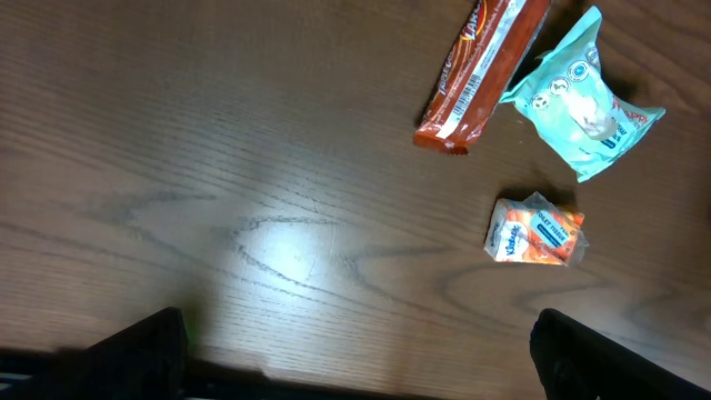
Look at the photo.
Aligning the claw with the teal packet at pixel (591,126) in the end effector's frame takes 176 mm right and 4 mm up.
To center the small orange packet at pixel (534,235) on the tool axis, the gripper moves 155 mm right and 93 mm down.
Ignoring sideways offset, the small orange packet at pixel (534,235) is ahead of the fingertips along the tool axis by 198 mm.
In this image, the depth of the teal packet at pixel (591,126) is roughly 268 mm.
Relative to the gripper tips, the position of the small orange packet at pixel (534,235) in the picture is higher.
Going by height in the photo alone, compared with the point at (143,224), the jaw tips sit lower.
